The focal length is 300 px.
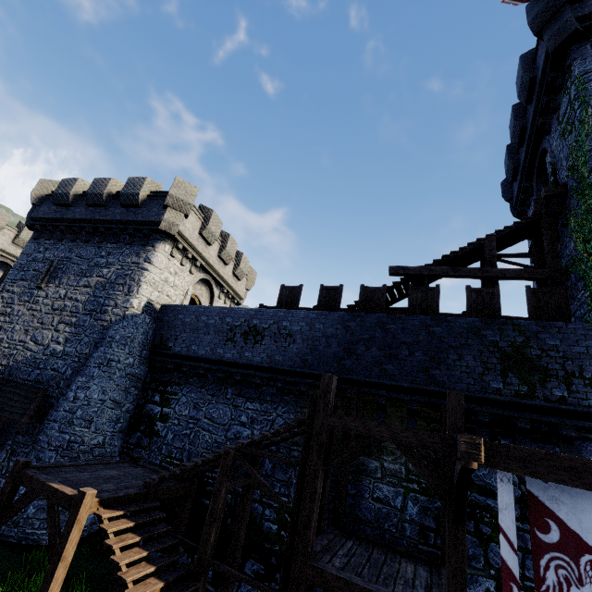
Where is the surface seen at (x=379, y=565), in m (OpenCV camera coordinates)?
(2.03, 6.55, 7.20)

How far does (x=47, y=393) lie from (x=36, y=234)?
34.3ft

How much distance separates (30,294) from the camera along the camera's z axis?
1631cm

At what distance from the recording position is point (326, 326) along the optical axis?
1195 cm

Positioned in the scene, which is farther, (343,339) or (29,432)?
(29,432)

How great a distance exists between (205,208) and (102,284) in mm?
7330

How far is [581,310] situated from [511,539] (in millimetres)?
8953

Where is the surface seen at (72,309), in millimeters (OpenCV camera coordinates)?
(-11491, 690, 15227)

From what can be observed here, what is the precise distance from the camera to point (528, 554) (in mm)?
7684

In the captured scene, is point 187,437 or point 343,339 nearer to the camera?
point 343,339

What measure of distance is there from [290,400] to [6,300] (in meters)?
17.1

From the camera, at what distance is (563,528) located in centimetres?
426

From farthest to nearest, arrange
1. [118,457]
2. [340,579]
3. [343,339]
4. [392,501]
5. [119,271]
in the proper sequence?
[119,271], [118,457], [343,339], [392,501], [340,579]

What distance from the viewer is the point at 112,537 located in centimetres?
689

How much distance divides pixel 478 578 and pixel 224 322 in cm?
1201

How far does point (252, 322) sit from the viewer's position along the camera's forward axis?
13383mm

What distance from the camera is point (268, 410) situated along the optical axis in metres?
11.9

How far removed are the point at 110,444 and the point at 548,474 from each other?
578 inches

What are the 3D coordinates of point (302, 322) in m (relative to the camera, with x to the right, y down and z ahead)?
(0.29, 1.11, 12.41)

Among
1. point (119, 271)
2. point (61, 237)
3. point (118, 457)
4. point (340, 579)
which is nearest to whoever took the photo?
point (340, 579)

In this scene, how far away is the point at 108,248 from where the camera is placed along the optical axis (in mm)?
16484

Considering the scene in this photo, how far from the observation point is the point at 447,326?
10.2 metres

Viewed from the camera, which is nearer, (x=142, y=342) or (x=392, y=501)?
(x=392, y=501)
